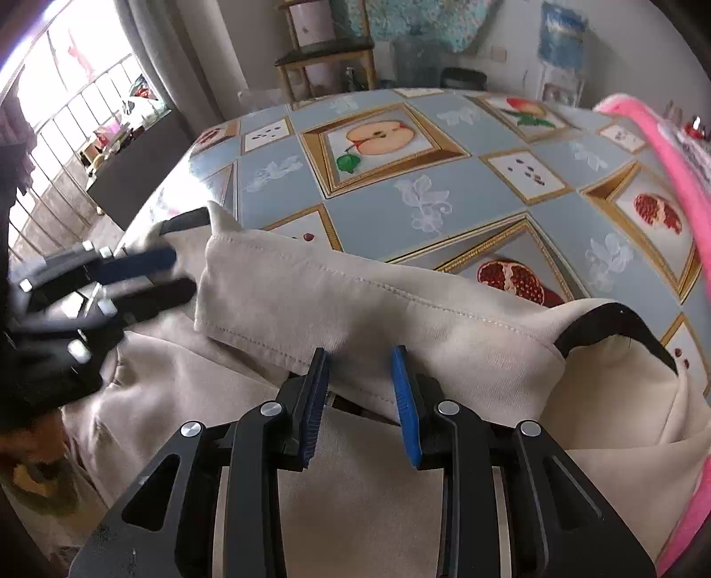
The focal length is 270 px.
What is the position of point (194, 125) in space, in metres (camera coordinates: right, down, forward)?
(-0.850, -0.839, 0.993)

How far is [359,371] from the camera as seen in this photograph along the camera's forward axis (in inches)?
4.88

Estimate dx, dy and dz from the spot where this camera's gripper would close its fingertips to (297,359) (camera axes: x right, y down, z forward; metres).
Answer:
(-0.033, -0.003, 0.001)

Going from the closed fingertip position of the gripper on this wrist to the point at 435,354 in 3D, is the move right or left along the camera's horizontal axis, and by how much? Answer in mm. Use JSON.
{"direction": "right", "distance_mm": 30}

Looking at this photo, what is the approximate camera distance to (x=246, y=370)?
0.14 meters

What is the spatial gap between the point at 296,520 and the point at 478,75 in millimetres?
1659

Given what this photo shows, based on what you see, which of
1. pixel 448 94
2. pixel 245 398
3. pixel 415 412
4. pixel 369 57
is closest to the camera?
pixel 415 412

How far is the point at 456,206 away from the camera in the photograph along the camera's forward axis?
0.19 metres

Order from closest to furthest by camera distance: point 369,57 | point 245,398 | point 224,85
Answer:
1. point 245,398
2. point 369,57
3. point 224,85

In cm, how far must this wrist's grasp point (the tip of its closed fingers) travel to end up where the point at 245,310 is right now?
7.1

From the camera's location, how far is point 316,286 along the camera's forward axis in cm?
13.0

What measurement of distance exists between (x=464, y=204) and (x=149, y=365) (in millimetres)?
254

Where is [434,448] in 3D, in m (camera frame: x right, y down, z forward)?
(0.020, 0.044, 0.066)

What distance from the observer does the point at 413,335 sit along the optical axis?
0.12 m

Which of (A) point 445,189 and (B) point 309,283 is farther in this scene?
(A) point 445,189

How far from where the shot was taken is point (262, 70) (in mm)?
1056

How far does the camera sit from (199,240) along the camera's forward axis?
0.637 ft

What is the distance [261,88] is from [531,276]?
159.8 cm

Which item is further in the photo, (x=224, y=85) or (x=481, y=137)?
(x=224, y=85)

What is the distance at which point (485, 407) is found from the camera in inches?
3.95

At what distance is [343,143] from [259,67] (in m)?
1.43

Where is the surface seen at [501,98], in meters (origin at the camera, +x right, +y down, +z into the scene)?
(0.194, -0.270, 0.273)

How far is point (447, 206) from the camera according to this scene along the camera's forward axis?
189mm

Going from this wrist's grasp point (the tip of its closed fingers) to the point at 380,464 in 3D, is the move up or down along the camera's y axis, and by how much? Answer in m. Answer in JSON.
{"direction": "down", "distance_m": 0.041}

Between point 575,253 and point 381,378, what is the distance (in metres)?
0.17

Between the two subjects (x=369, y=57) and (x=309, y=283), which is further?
(x=369, y=57)

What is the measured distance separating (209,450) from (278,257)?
0.332 ft
